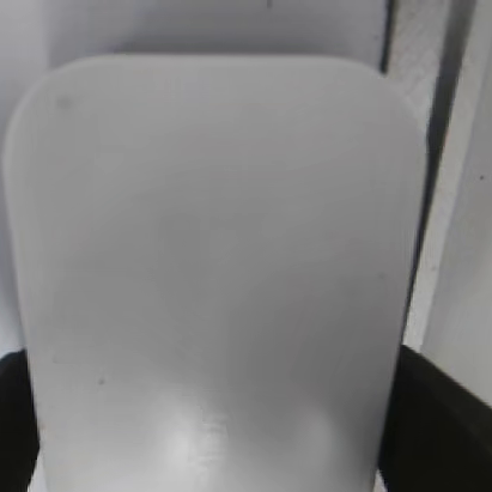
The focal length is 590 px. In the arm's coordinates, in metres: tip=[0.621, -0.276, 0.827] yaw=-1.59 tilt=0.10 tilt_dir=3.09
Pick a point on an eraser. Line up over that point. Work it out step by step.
Eraser: pixel (210, 275)
Spot straight below the gripper: (206, 388)
Error right in the picture: about 0.000 m
Error up in the picture: about 0.033 m
Picture right, in the arm's axes = (cos(yaw), sin(yaw)) = (cos(-1.59), sin(-1.59)) = (-0.019, -1.000)
Picture up, in the arm's axes = (-sin(yaw), cos(yaw)) = (1.000, -0.019)
Move = error right * picture right + error up * picture up = 0.000 * (-0.019, -1.000) + 0.033 * (1.000, -0.019) = (0.033, -0.001) m
Goal = tip + move = (0.621, -0.276) + (0.033, -0.001) = (0.654, -0.277) m
Distance to move = sqrt(0.033^2 + (-0.001)^2) = 0.033 m
Already lined up (within 0.02 m)? 0.033 >= 0.02, so no
